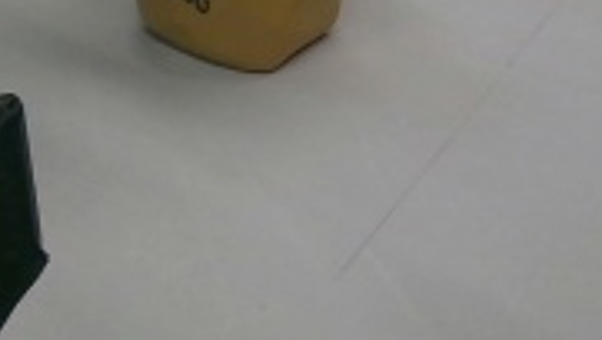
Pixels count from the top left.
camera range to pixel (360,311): 19.3 cm
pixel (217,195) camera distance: 22.8 cm
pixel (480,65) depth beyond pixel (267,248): 7.6 cm
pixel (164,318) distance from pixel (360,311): 5.1 cm
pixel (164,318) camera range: 19.2 cm
